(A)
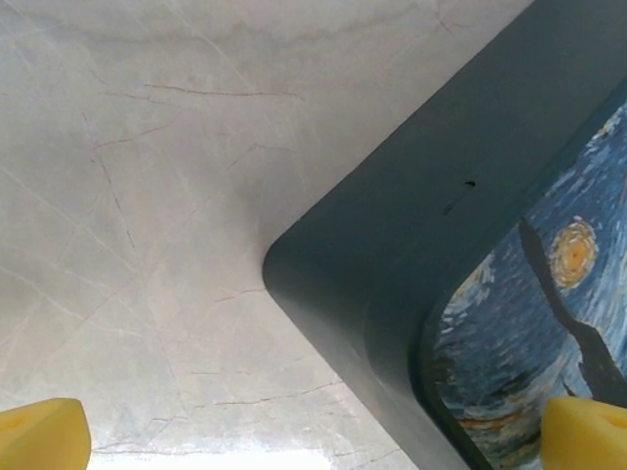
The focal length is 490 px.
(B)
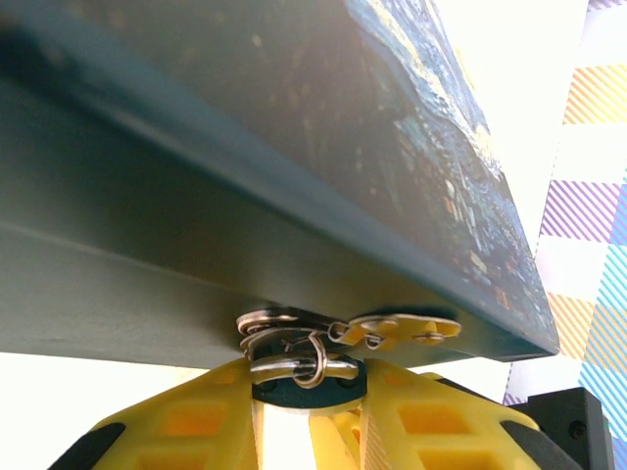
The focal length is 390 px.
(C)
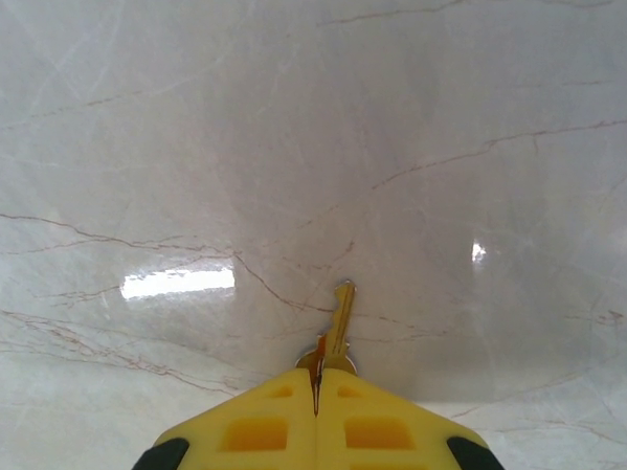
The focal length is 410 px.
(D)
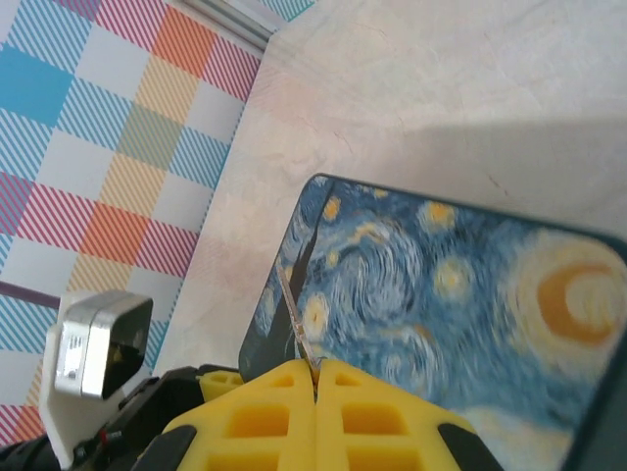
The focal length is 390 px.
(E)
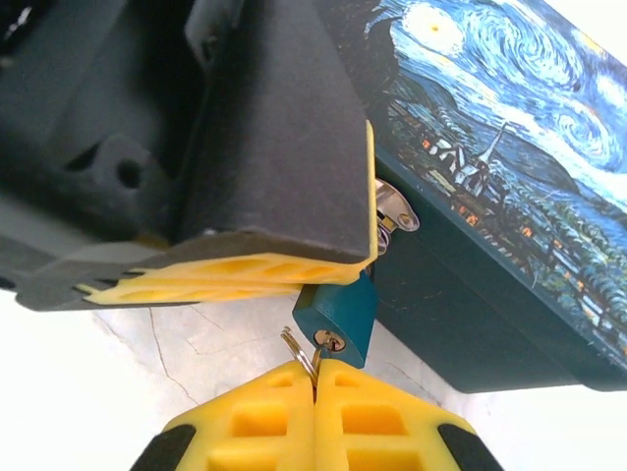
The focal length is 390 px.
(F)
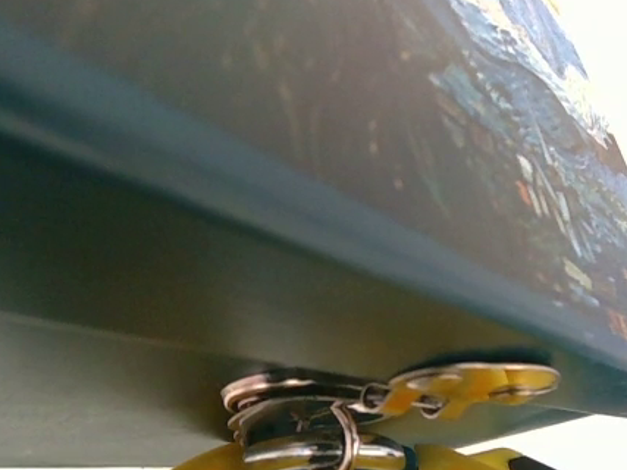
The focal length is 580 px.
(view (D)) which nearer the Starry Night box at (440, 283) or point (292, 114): the Starry Night box at (440, 283)
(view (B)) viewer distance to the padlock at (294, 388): 8 cm
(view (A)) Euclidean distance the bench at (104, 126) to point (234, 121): 3 cm
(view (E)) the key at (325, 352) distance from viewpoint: 10 cm
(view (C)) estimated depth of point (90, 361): 10 cm
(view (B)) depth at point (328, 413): 8 cm
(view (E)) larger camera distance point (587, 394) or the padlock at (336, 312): point (587, 394)
